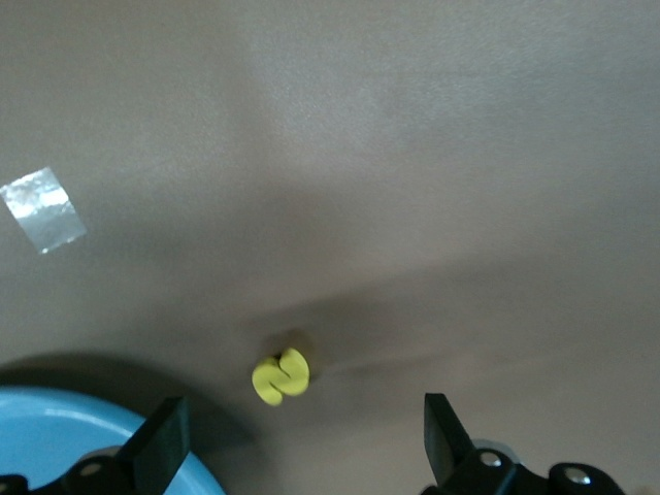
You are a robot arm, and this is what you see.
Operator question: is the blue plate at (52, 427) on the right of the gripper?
no
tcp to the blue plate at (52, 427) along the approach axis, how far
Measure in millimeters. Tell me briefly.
To be level with the blue plate at (52, 427), the gripper must still advance 13 millimeters.
